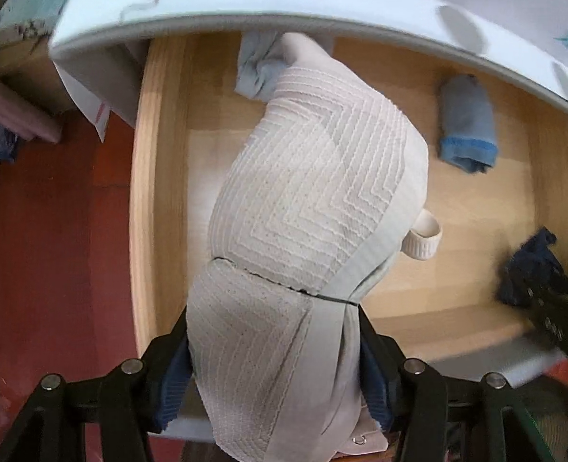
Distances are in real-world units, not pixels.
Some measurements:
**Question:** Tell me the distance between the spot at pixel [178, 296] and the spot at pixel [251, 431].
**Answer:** My estimate is 0.139 metres.

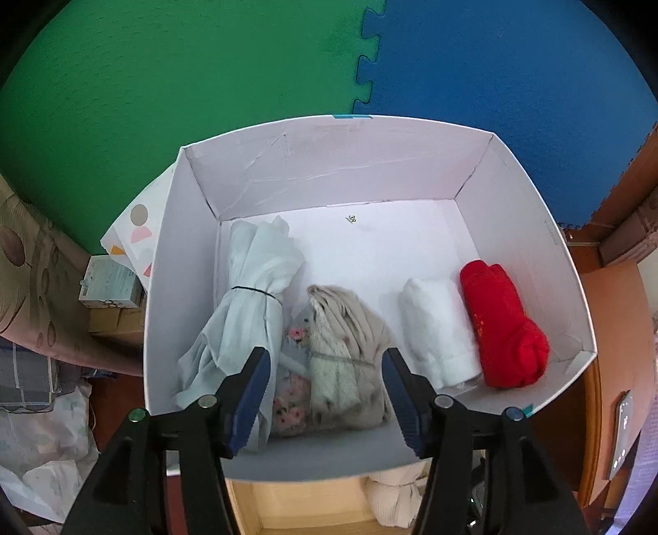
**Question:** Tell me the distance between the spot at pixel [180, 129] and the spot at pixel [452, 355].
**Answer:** My estimate is 0.432 metres.

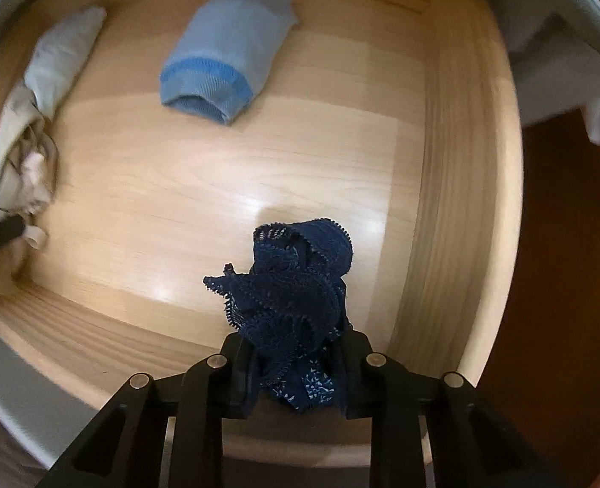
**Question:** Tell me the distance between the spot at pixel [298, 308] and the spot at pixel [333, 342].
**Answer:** My estimate is 0.019 metres.

